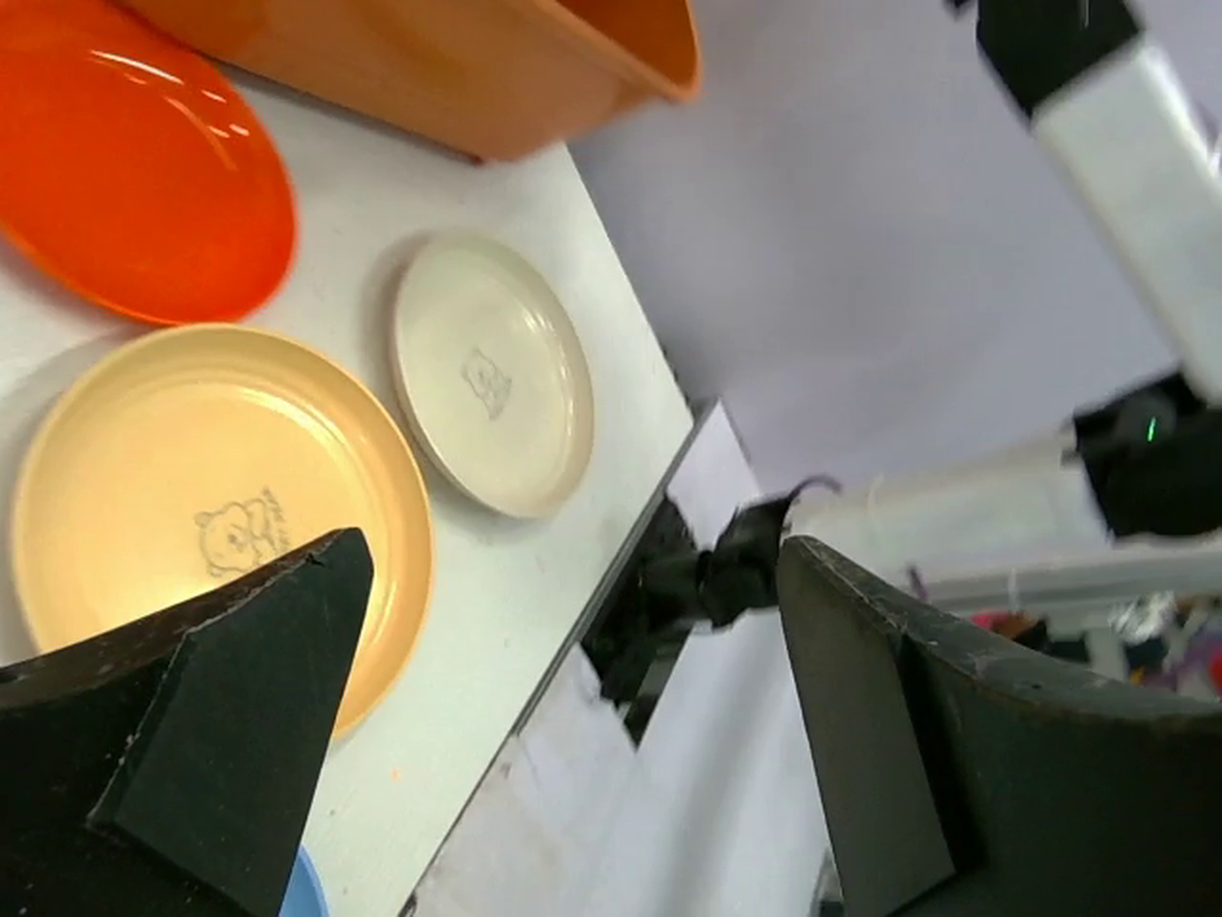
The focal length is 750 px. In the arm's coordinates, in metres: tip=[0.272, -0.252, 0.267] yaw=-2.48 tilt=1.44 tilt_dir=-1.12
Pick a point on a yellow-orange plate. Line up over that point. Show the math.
Yellow-orange plate: pixel (210, 447)
Going straight down, the gripper lands at: (32, 668)
Error right in the picture ≈ 0.042 m
Error up in the picture ≈ 0.107 m
Picture right, in the arm's axes = (cos(yaw), sin(yaw)) = (cos(-2.48), sin(-2.48)) = (-0.789, -0.614)
Picture up, in the arm's axes = (-sin(yaw), cos(yaw)) = (0.614, -0.789)
Move = error right * picture right + error up * picture up = 0.042 * (-0.789, -0.614) + 0.107 * (0.614, -0.789) = (0.033, -0.110) m
New position = tip + move = (0.272, -0.252) + (0.033, -0.110) = (0.305, -0.362) m
Length of the move = sqrt(0.033^2 + (-0.110)^2) = 0.115 m
Lined up before the move (within 0.02 m)? 0.115 >= 0.02, so no
